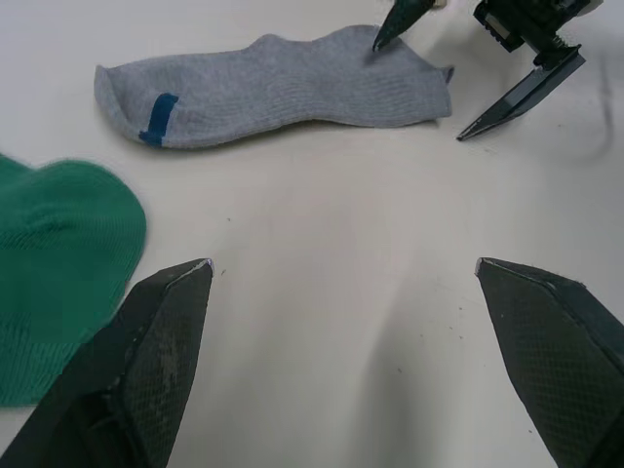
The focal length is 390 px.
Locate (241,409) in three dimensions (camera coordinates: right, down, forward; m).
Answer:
(-0.023, 0.056, 0.120)

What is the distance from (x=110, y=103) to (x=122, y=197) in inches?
2.11

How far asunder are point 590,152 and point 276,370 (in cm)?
23.3

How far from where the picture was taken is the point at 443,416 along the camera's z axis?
0.130 meters

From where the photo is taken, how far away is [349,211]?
0.575ft

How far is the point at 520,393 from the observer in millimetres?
81

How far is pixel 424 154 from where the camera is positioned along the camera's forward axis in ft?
0.677

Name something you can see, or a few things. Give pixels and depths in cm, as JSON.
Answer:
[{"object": "green sock", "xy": [49, 253], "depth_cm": 12.5}, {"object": "grey sock", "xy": [284, 87], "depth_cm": 20.4}]

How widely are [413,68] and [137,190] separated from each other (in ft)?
0.598

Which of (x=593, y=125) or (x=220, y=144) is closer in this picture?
(x=220, y=144)

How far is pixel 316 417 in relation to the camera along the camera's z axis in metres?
0.124

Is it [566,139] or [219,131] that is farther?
[566,139]

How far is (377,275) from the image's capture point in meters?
0.159

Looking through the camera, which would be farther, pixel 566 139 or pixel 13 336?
pixel 566 139

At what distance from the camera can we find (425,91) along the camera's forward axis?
0.718 ft

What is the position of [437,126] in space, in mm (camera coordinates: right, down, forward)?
(72, -61, 222)

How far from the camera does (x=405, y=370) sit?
5.43 inches

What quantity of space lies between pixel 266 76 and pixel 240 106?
0.100 feet
